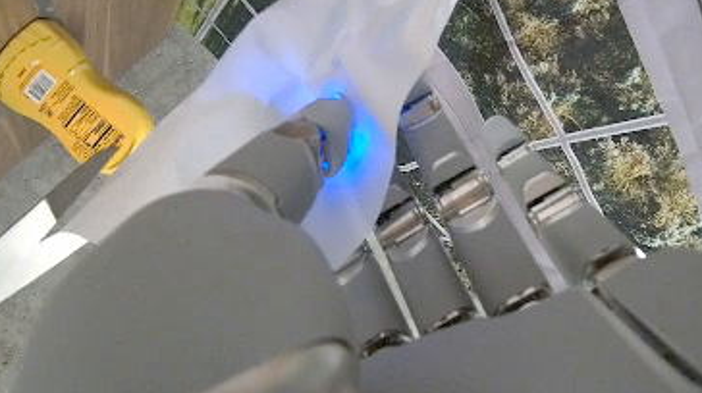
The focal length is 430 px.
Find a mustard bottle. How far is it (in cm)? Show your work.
Position in the image: (64, 93)
Endpoints: (43, 125), (95, 69)
Span in the image = √((95 - 43)² + (125 - 69)²) = 76 px
Actual span ≈ 7.9 cm
Depth = focal length · actual span / span in the image = 430 · 7.9 / 76 = 44.7 cm
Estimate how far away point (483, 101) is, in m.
0.585
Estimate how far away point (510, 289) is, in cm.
10.4
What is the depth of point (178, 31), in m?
0.871
